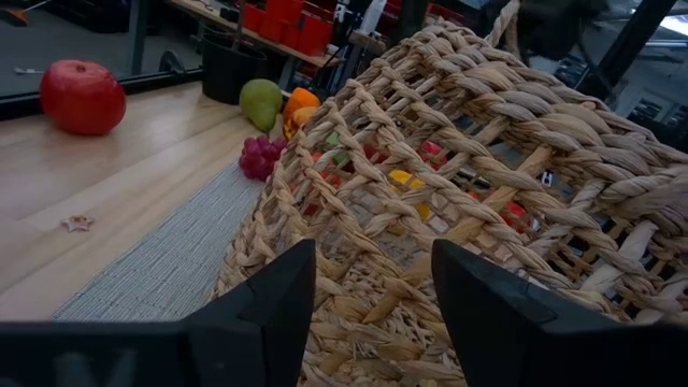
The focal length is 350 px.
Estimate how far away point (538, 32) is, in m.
0.44
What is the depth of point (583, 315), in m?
0.06
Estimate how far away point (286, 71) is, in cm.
238.8
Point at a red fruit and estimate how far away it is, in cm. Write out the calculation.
Position in the image: (82, 91)
Endpoints: (82, 61), (82, 133)
Size in the image = 133 - 61 = 72 px
Physical size ~ 8.0 cm
Distance = focal length * physical size / size in the image = 350 * 8.0 / 72 = 38.9 cm
